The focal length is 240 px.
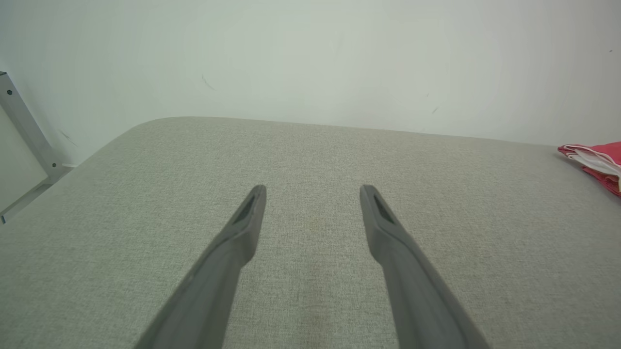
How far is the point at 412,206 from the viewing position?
24.8 centimetres

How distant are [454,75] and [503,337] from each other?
0.528 metres

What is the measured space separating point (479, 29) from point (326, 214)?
528 mm

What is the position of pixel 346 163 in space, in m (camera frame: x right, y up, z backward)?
(0.049, 0.006, -0.309)

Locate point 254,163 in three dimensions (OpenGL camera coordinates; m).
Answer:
(-0.069, 0.006, -0.301)

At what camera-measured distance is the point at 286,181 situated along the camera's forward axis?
27.1 centimetres

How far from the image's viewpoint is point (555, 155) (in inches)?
15.85

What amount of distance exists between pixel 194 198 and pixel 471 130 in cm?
65.5

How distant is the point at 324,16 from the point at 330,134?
25.9 cm

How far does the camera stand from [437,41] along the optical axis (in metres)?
0.486

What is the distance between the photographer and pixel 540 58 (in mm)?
495

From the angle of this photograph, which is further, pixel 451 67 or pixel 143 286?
pixel 451 67

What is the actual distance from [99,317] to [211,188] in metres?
0.138

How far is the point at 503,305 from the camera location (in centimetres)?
17.5

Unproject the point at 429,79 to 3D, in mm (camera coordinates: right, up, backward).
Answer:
(275, 201, -529)

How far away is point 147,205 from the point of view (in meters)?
0.237

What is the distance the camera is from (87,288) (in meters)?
0.169

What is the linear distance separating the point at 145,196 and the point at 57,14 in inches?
22.28

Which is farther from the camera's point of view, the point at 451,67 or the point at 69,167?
the point at 69,167

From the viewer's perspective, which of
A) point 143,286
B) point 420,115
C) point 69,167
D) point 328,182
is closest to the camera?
point 143,286

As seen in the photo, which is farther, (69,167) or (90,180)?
(69,167)

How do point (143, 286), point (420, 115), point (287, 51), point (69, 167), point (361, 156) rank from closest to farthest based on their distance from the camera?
point (143, 286)
point (361, 156)
point (287, 51)
point (420, 115)
point (69, 167)

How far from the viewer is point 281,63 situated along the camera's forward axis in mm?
520
